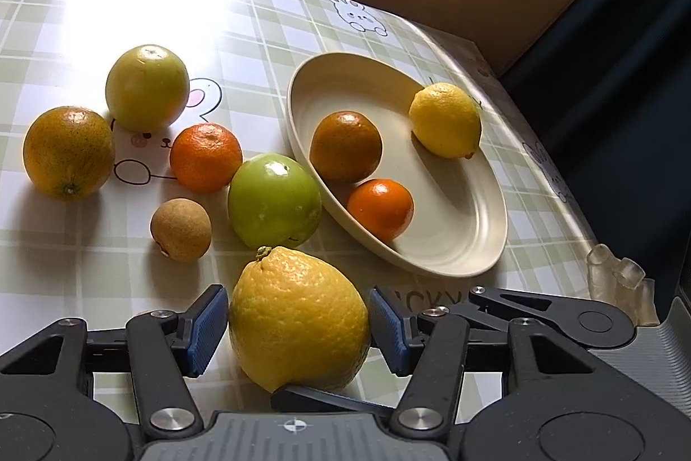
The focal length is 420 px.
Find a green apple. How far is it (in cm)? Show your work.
Location: (274, 198)
Opposite edges: (227, 203), (320, 198)
Size in the image = sqrt((320 - 227)^2 + (203 - 198)^2) = 93 px
True size ≈ 4.3 cm
Depth = focal length * true size / size in the image = 420 * 4.3 / 93 = 19.4 cm
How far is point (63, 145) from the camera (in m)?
0.15
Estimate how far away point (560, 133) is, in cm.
56.6
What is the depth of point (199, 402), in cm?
15.4
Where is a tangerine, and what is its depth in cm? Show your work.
Location: (381, 209)
Opposite edges: (361, 184), (405, 229)
Size in the image = sqrt((405 - 361)^2 + (229 - 184)^2) = 63 px
True size ≈ 3.5 cm
Depth = focal length * true size / size in the image = 420 * 3.5 / 63 = 23.3 cm
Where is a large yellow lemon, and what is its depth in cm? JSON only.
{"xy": [299, 317], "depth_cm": 12.8}
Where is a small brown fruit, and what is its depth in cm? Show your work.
Location: (181, 230)
Opposite edges: (159, 206), (205, 252)
Size in the image = sqrt((205 - 159)^2 + (252 - 206)^2) = 65 px
True size ≈ 2.8 cm
Depth = focal length * true size / size in the image = 420 * 2.8 / 65 = 18.1 cm
